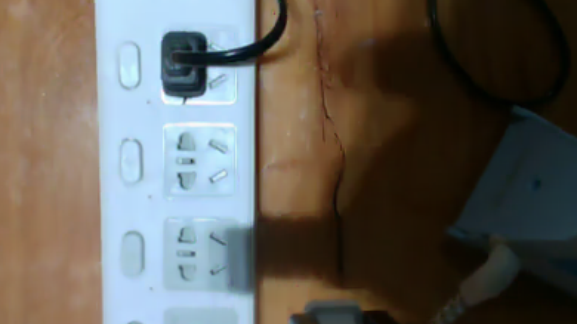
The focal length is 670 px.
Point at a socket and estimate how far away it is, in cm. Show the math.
Position in the image: (197, 144)
Opposite edges: (164, 160), (235, 160)
Apparent span = 235 - 164 = 71 px
True span ≈ 3.1 cm
Distance from the camera = focal length × true span / apparent span = 670 × 3.1 / 71 = 29.3 cm
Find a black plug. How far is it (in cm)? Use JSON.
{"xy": [184, 77], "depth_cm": 28.4}
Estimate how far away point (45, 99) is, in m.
0.32
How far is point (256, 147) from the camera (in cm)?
32.0
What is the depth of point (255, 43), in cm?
28.5
